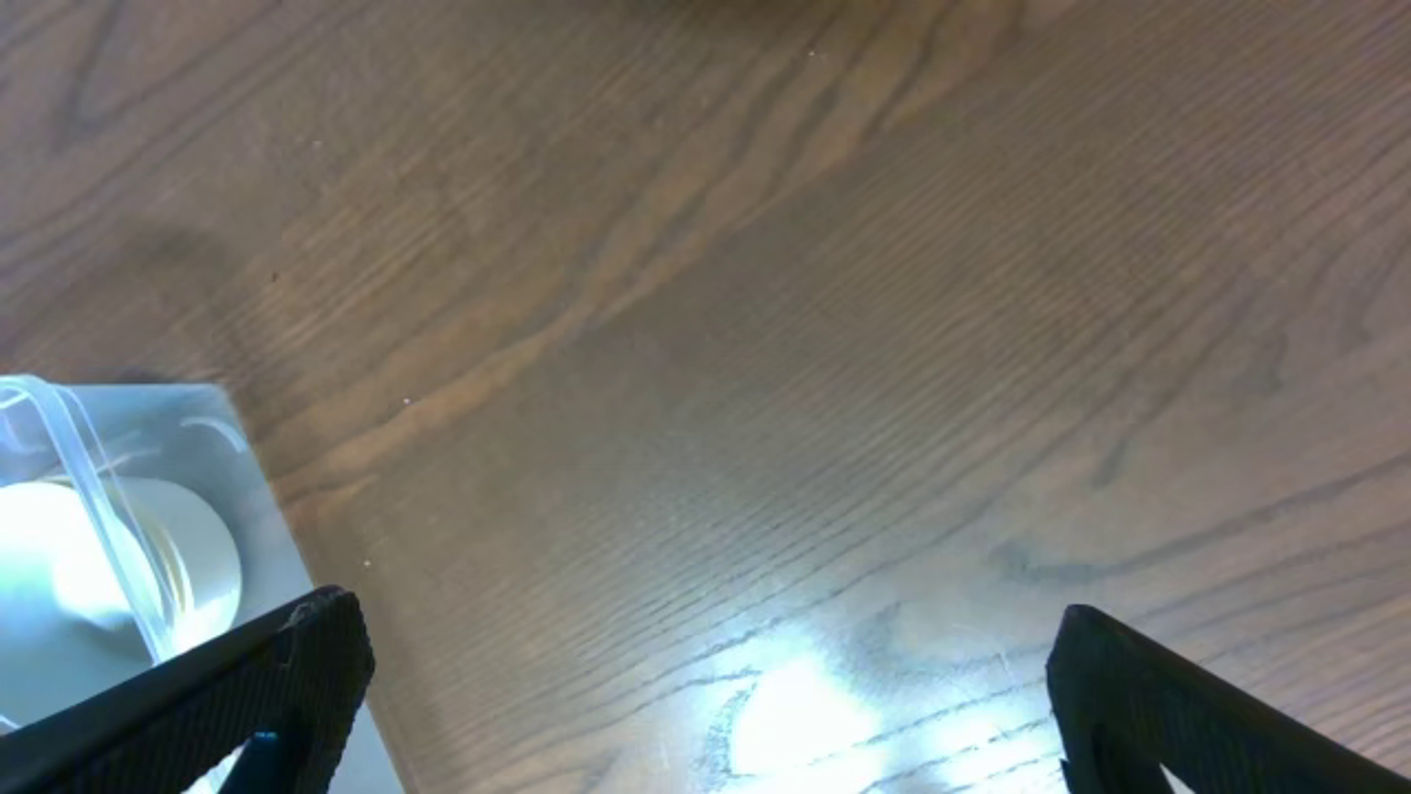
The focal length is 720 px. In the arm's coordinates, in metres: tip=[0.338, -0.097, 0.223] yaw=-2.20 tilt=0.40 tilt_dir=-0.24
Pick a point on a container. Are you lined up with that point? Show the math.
Container: pixel (199, 537)
Where the gripper would land: (782, 439)
Error right in the picture ≈ -0.256 m
Error up in the picture ≈ -0.046 m
Picture right, in the arm's axes = (cos(yaw), sin(yaw)) = (cos(-2.20), sin(-2.20)) = (-0.589, -0.808)
Picture up, in the arm's axes = (-sin(yaw), cos(yaw)) = (0.808, -0.589)
Move = error right × picture right + error up × picture up = -0.256 × (-0.589, -0.808) + (-0.046) × (0.808, -0.589) = (0.114, 0.234) m
Goal = tip + move = (0.338, -0.097) + (0.114, 0.234) = (0.452, 0.137) m
Distance to move = √(0.114² + 0.234²) = 0.260 m
Lined up (within 0.02 m)? 0.260 ≥ 0.02, so no
